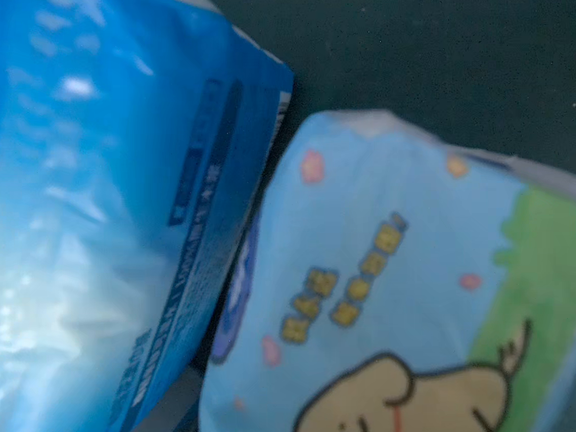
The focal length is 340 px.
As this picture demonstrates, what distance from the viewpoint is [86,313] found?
0.263ft

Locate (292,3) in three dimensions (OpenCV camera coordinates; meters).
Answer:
(0.003, -0.075, 0.136)

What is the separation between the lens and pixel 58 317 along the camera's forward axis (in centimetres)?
7.9

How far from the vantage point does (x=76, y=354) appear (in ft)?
0.27

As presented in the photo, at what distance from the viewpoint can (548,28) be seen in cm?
11.5

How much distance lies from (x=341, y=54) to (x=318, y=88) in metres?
0.01

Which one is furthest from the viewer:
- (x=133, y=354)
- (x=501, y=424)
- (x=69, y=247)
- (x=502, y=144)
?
(x=502, y=144)

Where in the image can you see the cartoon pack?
(407, 337)

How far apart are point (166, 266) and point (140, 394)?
0.150 ft

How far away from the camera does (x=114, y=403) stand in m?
0.10

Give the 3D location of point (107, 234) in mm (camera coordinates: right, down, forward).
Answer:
(-35, 4, 75)

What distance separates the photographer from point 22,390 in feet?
0.27

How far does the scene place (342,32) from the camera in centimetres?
13.3

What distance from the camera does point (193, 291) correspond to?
0.12 meters

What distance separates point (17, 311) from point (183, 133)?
4.7 cm

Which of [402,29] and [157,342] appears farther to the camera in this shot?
[402,29]

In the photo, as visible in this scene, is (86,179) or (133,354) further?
(133,354)

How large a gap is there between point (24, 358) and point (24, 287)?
15mm
